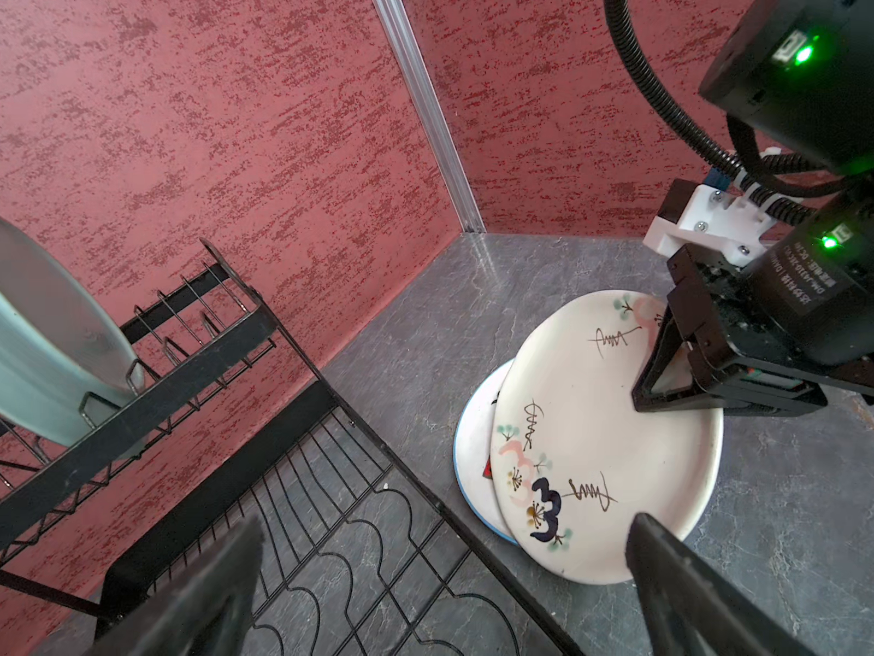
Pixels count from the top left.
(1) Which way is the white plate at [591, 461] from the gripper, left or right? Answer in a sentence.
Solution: In this image, the white plate at [591, 461] sits on the gripper's right.
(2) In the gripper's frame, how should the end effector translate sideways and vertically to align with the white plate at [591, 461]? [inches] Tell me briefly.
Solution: Move the gripper 4.4 inches right and 4.5 inches down.
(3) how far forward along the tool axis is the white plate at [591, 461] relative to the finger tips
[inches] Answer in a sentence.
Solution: The forward offset of the white plate at [591, 461] from the gripper's fingertips along the gripper's axis is 5.4 inches.
